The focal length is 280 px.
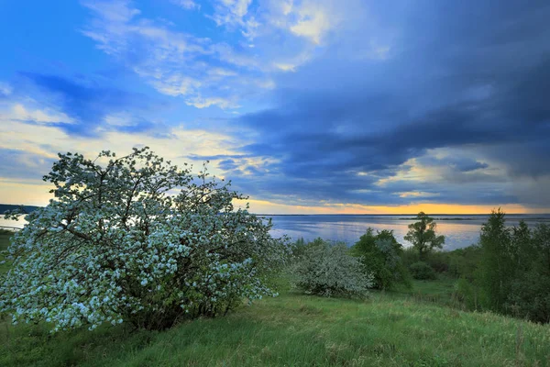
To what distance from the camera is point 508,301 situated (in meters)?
36.1

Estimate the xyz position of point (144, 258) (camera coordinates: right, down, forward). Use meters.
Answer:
(-3.40, 1.94, 7.38)

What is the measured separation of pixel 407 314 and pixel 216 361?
911cm

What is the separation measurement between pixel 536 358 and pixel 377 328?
3.88m

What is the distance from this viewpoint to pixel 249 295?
30.5ft

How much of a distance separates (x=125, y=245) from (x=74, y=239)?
2.32m

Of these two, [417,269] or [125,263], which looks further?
[417,269]

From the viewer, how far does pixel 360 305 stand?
52.5 ft

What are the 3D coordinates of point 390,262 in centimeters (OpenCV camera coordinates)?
(1854, 1268, 4534)

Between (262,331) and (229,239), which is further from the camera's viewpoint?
(229,239)

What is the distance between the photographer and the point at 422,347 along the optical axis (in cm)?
725

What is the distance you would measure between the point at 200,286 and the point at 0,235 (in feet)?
179

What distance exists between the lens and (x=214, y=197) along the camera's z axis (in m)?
11.3

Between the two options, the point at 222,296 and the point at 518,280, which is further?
the point at 518,280

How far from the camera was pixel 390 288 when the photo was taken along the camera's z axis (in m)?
46.5

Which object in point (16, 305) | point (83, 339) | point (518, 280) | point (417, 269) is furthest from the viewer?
point (417, 269)

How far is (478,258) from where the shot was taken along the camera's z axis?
4941cm

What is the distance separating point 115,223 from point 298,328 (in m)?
6.93

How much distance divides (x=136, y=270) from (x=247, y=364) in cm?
412

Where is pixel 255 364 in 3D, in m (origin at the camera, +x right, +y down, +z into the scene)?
(-0.44, 4.02, 6.30)

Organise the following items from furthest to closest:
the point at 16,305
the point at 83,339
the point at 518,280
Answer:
the point at 518,280
the point at 83,339
the point at 16,305

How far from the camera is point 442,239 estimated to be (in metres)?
77.5

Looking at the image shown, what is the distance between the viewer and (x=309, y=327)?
8984 mm
